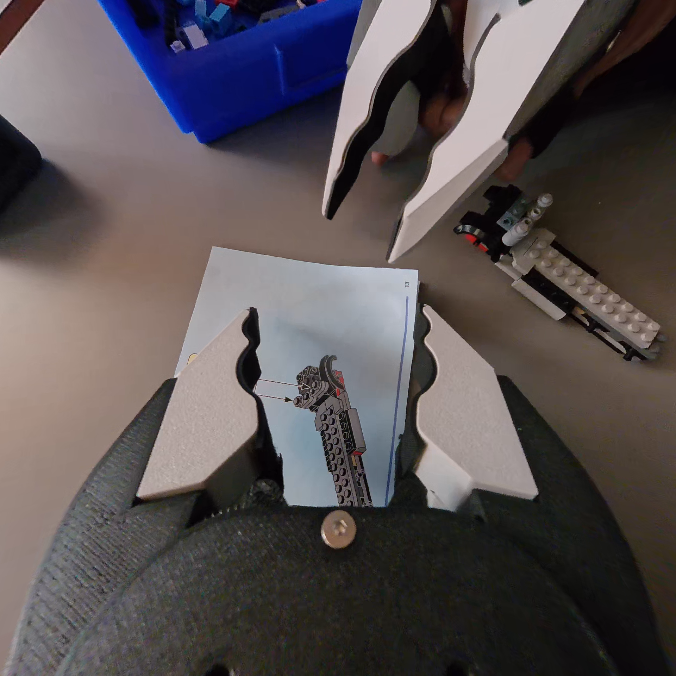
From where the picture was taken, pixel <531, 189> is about 190 millimeters away.
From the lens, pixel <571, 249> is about 181 millimeters away.
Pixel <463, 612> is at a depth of 41 millimeters.
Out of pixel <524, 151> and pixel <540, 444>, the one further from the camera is pixel <524, 151>.
